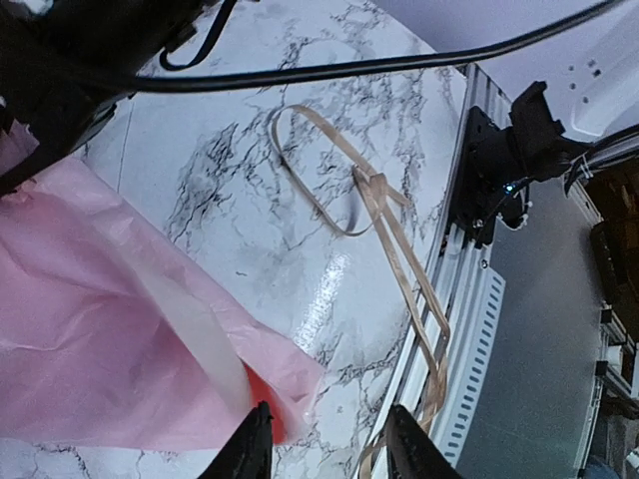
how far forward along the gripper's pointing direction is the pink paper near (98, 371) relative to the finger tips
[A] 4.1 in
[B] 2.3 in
[B]
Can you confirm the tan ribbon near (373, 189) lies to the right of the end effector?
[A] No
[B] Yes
[B]
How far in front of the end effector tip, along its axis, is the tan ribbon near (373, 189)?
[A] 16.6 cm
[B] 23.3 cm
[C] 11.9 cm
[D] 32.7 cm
[B]
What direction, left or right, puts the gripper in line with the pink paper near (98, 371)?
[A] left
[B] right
[A]
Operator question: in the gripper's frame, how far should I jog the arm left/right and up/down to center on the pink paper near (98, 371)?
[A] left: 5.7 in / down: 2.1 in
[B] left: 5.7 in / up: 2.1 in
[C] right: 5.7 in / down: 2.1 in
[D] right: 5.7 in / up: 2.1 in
[A]
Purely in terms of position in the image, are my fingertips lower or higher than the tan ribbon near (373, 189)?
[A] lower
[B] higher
[A]
